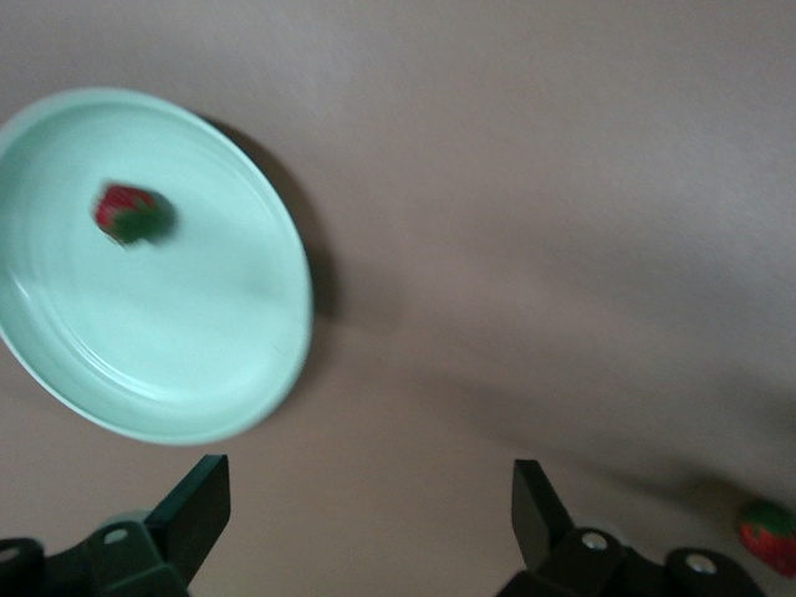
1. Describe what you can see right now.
A round mint-green plate sits on a plain brownish-grey surface, with a red strawberry with a green top on it. Another strawberry lies at the lower right edge of the view. Two black gripper fingers reach in from the bottom, and the picture is a bit blurry.
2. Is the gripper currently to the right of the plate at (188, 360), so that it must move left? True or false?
true
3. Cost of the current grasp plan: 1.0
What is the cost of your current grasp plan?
The current grasp plan has a cost of 1.0.
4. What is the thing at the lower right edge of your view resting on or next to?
It is on the bare surface, next to one of the black gripper fingers.
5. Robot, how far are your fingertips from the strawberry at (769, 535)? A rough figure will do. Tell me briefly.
roughly 0.25 metres
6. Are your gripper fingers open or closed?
Open
